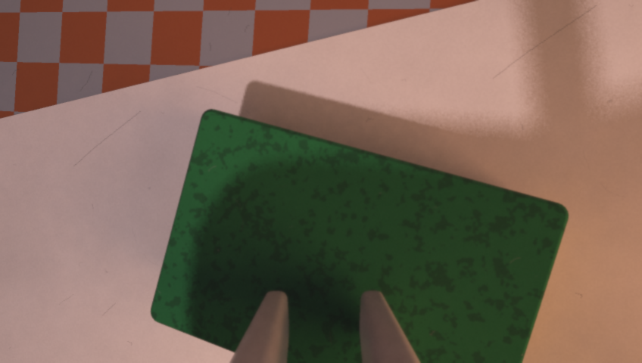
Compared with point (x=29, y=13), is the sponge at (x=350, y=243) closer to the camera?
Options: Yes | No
Yes
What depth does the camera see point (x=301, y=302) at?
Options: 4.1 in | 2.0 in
4.1 in
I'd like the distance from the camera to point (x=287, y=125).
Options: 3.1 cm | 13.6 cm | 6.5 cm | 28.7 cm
13.6 cm
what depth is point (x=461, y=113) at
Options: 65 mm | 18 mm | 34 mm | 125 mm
125 mm
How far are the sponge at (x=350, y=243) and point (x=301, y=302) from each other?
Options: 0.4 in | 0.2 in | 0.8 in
0.8 in
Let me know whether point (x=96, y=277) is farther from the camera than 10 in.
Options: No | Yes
No
